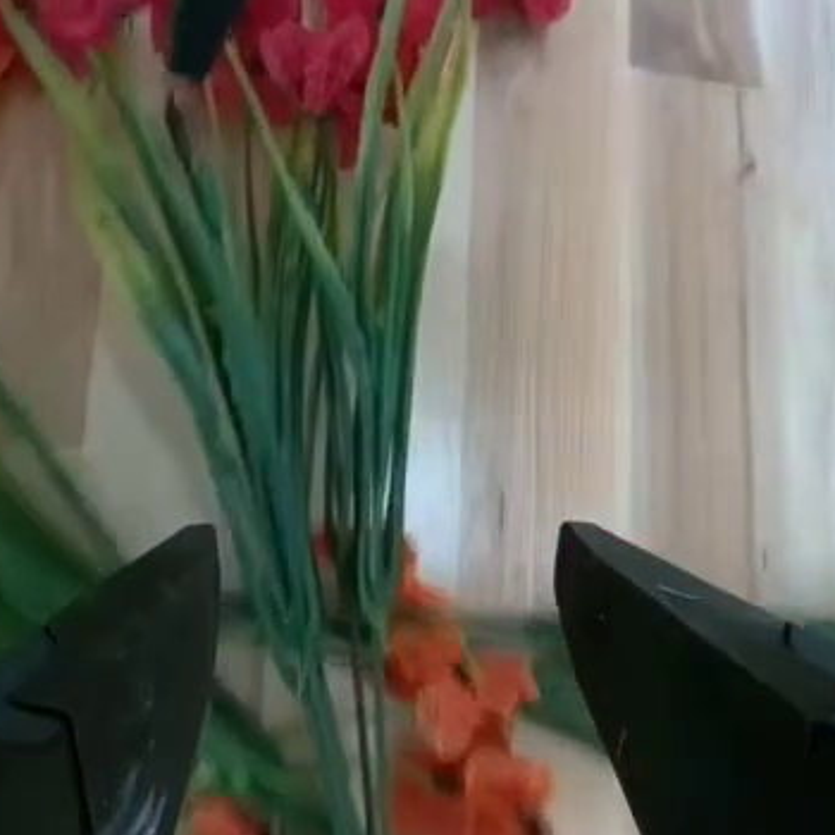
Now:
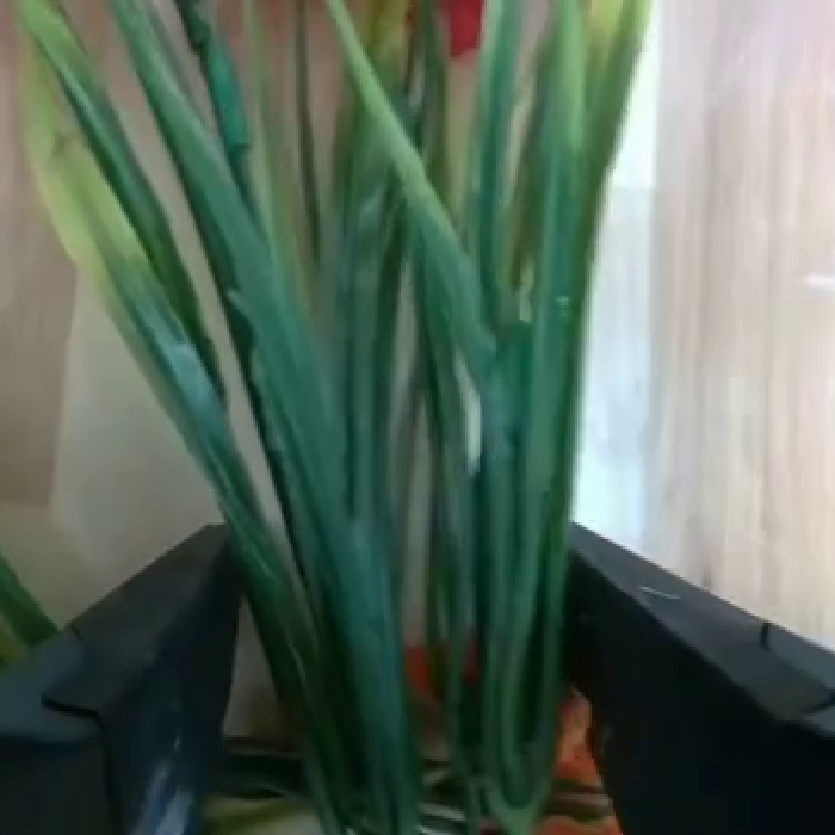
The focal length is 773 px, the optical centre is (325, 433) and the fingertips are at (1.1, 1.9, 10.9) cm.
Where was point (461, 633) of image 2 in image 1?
[347, 523]
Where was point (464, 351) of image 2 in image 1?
[348, 346]
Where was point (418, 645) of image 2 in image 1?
[323, 522]
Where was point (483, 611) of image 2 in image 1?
[359, 511]
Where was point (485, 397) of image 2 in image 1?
[360, 371]
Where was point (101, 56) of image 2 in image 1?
[125, 165]
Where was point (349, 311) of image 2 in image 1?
[278, 320]
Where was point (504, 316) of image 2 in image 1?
[369, 324]
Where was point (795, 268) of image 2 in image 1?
[556, 309]
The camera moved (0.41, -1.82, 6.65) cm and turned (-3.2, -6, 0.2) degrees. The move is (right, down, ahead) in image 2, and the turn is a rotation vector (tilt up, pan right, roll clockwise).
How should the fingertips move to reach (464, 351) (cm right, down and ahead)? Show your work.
Match in image 1: (348, 346)
Lens distortion: small
With the camera's turn undone = (348, 346) rotated by (3.2, 6, -0.2) degrees = (430, 301)
Shift in y = 301 - 351 = -50 px
Pixels from centre = 301 - 433 = -132 px
Depth = (focal length * move down - pixels from centre * move ahead) / shift = (773 * (-1.82) - (-132) * 6.65) / (-50) = (-1406.86 - (-877.8)) / (-50) = -529.06 / (-50) = 10.6 cm
Right of the camera = (x - centre x) * depth / focal length = (464 - 325) * 10.6 / 773 = 1.9 cm
Down from the camera = (y - centre y) * depth / focal length = (351 - 433) * 10.6 / 773 = -1.1 cm
Offset = (right, down, depth) - fingertips = (1.9, -1.1, 10.6) - (1.1, 1.9, 10.9) = (0.8, -3.0, -0.3) cm
Would closing now pinch that exact spot? no
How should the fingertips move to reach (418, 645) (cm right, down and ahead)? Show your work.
Match in image 1: (323, 522)
Lens distortion: small
With the camera's turn undone = (323, 522) rotated by (3.2, 6, -0.2) degrees = (404, 479)
Shift in y = 479 - 645 = -166 px
Pixels from centre = 479 - 433 = 46 px
Depth = (focal length * move down - pixels from centre * move ahead) / shift = (773 * (-1.82) - 46 * 6.65) / (-166) = (-1406.86 - 305.9) / (-166) = -1712.76 / (-166) = 10.3 cm
Right of the camera = (x - centre x) * depth / focal length = (418 - 325) * 10.3 / 773 = 1.2 cm
Down from the camera = (y - centre y) * depth / focal length = (645 - 433) * 10.3 / 773 = 2.8 cm
Offset = (right, down, depth) - fingertips = (1.2, 2.8, 10.3) - (1.1, 1.9, 10.9) = (0.1, 0.9, -0.6) cm
Would closing now pinch that exact spot? yes
